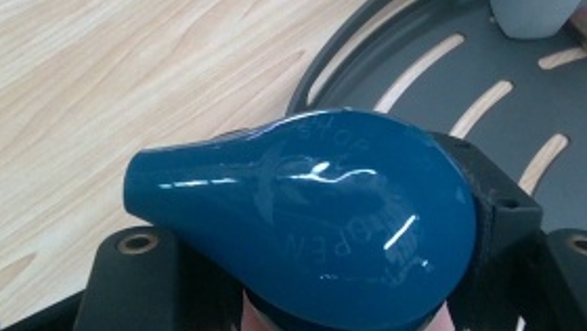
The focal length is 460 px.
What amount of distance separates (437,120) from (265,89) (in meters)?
0.09

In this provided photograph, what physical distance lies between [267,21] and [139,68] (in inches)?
3.22

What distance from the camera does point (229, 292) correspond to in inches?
3.34

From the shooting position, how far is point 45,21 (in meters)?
0.29

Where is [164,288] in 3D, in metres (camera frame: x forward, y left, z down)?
(0.064, 0.018, 0.017)

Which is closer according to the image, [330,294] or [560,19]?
[330,294]

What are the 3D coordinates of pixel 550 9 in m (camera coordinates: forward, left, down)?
(0.231, -0.133, -0.081)

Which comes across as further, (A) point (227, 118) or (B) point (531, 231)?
(A) point (227, 118)

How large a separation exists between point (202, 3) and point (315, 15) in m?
0.07

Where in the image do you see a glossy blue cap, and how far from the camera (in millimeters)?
[311, 216], 73 millimeters

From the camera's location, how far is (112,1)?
11.63 inches

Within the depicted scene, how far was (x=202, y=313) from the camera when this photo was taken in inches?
3.31

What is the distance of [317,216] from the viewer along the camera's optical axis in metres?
0.07

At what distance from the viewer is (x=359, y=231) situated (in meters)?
0.07

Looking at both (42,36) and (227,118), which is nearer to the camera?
(227,118)

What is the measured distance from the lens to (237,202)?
7.6 centimetres

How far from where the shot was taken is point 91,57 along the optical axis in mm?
274

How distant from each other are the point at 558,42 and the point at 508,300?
0.23 meters
